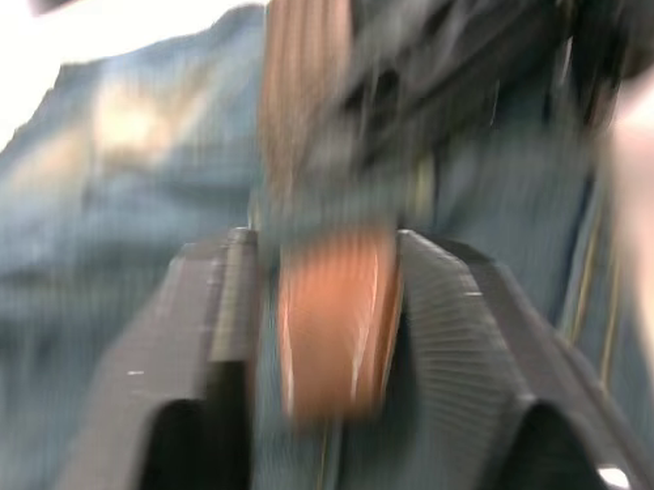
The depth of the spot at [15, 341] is 0.184m.
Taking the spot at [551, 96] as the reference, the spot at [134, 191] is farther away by 0.103m.
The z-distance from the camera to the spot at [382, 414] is 0.115m.
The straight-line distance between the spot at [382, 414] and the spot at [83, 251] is 0.142m.
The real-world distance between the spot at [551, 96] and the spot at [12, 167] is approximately 0.365m.
